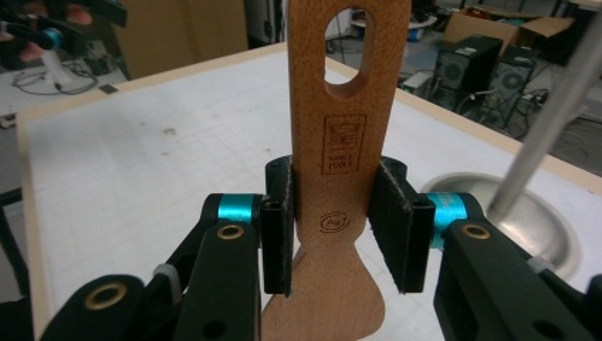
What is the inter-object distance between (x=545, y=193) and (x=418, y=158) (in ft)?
0.468

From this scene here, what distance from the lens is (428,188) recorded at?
0.352 meters

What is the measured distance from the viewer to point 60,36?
294 mm

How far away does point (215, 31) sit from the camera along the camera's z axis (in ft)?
5.999

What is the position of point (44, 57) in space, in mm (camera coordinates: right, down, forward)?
(-1501, -659, 1796)

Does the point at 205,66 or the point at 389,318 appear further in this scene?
the point at 205,66

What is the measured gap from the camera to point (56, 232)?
31.1 cm

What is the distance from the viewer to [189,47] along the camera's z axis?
1.803 meters

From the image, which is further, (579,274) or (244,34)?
(244,34)

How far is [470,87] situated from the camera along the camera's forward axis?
5.207 feet

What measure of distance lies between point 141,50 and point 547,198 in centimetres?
190.8

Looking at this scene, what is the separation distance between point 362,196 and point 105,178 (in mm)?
381

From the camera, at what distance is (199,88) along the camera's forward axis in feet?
1.842

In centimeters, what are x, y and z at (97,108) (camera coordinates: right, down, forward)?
(-33.9, -10.2, 51.0)

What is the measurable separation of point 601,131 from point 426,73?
90.9 centimetres

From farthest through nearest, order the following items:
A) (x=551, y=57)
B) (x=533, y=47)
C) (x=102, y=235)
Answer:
1. (x=551, y=57)
2. (x=533, y=47)
3. (x=102, y=235)

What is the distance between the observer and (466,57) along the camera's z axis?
1.453 metres

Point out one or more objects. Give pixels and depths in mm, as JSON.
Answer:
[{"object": "flat wooden spatula", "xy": [341, 142], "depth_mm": 83}]
